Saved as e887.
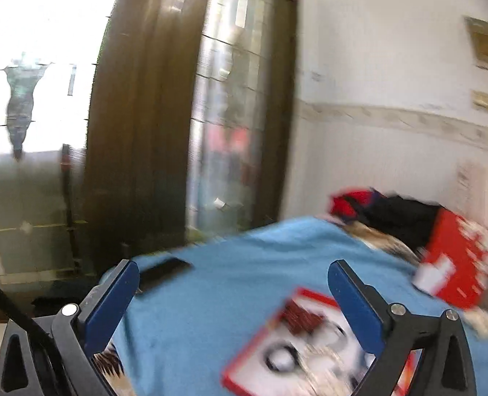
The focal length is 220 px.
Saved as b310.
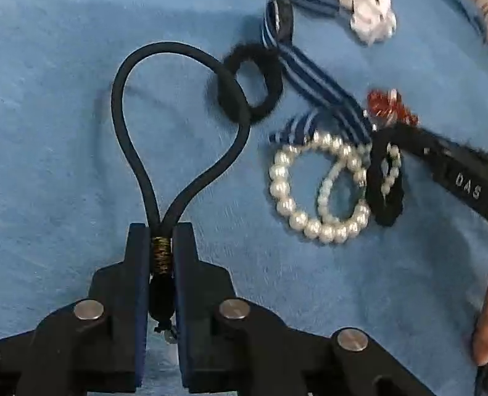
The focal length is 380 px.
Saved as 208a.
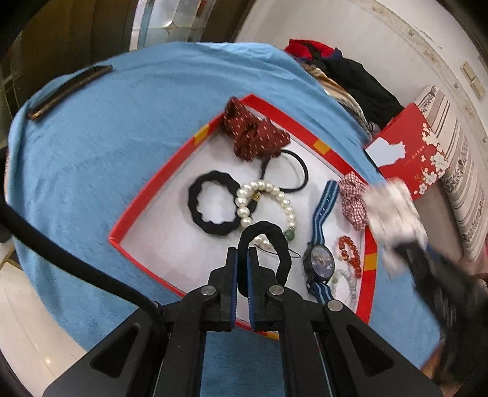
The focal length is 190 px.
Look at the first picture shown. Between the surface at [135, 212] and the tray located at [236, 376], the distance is 69 centimetres.
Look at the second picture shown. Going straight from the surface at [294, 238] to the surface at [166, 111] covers 9 centimetres.
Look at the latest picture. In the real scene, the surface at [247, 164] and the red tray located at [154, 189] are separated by 11 centimetres, point to point.
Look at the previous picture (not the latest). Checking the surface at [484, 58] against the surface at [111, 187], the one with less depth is the surface at [111, 187].
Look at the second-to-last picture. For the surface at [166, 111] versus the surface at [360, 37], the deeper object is the surface at [360, 37].
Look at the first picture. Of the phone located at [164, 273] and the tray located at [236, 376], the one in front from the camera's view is the tray.
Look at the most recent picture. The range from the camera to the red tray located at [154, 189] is 14 centimetres.
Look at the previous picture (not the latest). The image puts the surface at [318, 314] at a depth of 17 centimetres.
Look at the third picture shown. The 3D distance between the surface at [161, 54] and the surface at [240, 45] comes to 28 centimetres.
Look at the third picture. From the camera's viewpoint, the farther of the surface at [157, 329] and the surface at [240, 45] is the surface at [240, 45].
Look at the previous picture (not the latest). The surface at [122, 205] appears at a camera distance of 14 centimetres.
